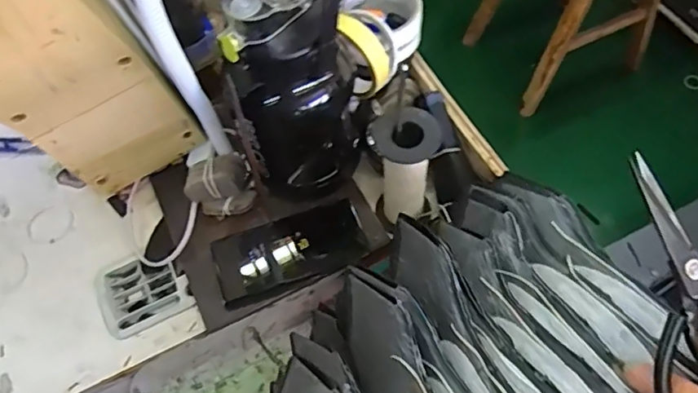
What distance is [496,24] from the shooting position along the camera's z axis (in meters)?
1.797

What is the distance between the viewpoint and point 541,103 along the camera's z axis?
64.67 inches

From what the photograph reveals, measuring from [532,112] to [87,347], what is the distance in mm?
1386

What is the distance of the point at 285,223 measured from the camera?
1.909 ft

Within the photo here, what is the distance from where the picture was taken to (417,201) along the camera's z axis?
1.827 feet

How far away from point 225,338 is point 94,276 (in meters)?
0.157

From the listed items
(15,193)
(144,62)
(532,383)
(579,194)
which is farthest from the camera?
(579,194)

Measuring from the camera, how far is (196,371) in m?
0.556

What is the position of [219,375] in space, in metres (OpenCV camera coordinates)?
(-0.130, 0.180, 0.553)

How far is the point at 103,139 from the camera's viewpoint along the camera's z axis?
0.546m

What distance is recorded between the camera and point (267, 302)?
551 mm

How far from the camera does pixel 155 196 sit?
24.66 inches

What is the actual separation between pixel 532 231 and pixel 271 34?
10.45 inches

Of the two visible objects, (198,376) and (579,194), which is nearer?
(198,376)

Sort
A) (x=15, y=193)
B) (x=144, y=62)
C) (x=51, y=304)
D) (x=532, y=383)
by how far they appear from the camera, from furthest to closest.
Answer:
(x=15, y=193)
(x=51, y=304)
(x=144, y=62)
(x=532, y=383)

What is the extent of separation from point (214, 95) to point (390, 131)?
0.881ft

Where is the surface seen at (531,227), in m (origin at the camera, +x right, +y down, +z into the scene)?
(0.151, 0.026, 0.457)

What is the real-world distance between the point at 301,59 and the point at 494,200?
0.674 ft

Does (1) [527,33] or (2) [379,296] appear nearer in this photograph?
(2) [379,296]

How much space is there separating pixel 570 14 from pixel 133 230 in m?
1.195

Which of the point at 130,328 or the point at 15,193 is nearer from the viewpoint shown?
the point at 130,328

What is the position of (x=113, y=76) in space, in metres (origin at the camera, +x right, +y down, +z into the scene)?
(-0.212, -0.108, 0.496)

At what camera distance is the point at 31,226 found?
61.9cm
